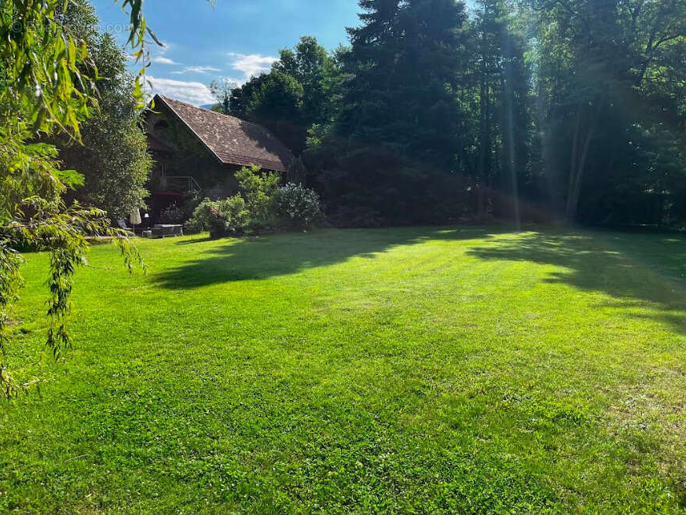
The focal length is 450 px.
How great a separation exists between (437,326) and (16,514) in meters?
4.22

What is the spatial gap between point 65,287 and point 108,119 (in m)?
15.4

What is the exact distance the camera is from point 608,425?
3219 mm

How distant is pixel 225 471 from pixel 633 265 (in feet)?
34.4

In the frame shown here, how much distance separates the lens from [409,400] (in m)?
3.63

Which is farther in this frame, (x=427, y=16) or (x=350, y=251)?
(x=427, y=16)

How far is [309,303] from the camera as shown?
6.63 meters

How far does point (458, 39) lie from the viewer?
87.7ft

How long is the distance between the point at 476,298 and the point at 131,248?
207 inches

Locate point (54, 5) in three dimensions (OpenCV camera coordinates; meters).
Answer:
(-1.50, -1.32, 2.32)

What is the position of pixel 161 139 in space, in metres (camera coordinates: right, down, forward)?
(-10.01, -6.50, 24.52)

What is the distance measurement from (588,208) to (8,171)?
29559 mm

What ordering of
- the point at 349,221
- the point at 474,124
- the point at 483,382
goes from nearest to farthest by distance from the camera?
the point at 483,382 < the point at 349,221 < the point at 474,124

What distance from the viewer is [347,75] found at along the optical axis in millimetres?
27343

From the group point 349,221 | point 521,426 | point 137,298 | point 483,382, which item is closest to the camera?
point 521,426

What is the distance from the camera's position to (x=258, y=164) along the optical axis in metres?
25.0

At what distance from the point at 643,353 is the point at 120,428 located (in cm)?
481

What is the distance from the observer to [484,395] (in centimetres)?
368

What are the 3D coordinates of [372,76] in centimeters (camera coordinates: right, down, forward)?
(173, -1080, 2661)

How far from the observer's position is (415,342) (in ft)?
16.0

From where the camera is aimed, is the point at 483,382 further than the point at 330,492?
Yes

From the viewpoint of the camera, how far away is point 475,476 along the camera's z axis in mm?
2755

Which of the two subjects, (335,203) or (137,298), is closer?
(137,298)
